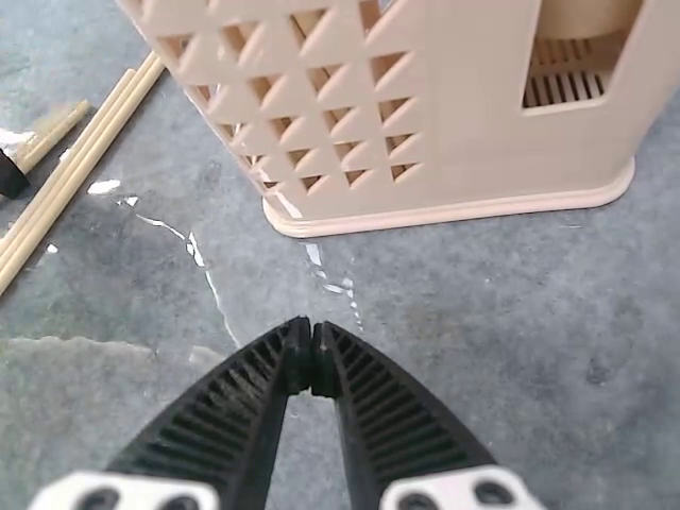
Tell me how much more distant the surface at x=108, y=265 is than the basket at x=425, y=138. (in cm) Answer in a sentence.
Relative to the camera, the surface at x=108, y=265 is deeper than the basket at x=425, y=138 by 7 cm.
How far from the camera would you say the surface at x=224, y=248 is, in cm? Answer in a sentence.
The distance between the lens and the surface at x=224, y=248 is 20 cm.
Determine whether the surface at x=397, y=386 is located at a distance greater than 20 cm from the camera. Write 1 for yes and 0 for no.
0
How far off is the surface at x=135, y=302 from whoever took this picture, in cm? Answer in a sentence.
Looking through the camera, the surface at x=135, y=302 is about 20 cm away.
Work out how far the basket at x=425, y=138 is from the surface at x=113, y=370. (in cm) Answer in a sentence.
The vector from the basket at x=425, y=138 to the surface at x=113, y=370 has a length of 15 cm.
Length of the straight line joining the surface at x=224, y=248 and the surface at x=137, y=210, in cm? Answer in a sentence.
From the surface at x=224, y=248 to the surface at x=137, y=210 it is 5 cm.
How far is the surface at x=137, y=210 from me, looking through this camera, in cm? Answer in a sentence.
From the lens, the surface at x=137, y=210 is about 22 cm away.
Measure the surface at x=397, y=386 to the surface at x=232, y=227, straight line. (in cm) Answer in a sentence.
A straight line from the surface at x=397, y=386 to the surface at x=232, y=227 would be 13 cm long.
